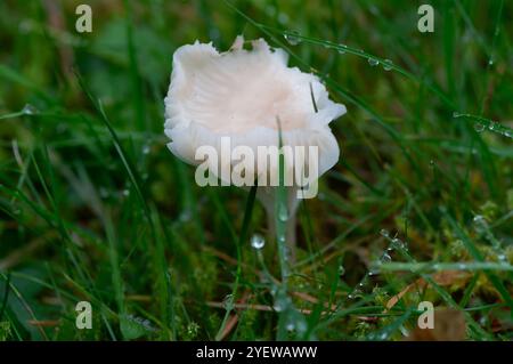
- What width must the gripper clear to close on the white mushroom at (249,110)?
A. 3.8 cm
B. 5.4 cm
- A.
- What width must the gripper clear to close on the mushroom stem at (271,217) in cm?
- 0.7 cm
- Compute the depth of the mushroom stem at (271,217) in camera coordinates.
A. 23.0 cm
B. 45.3 cm
C. 88.9 cm
- A.
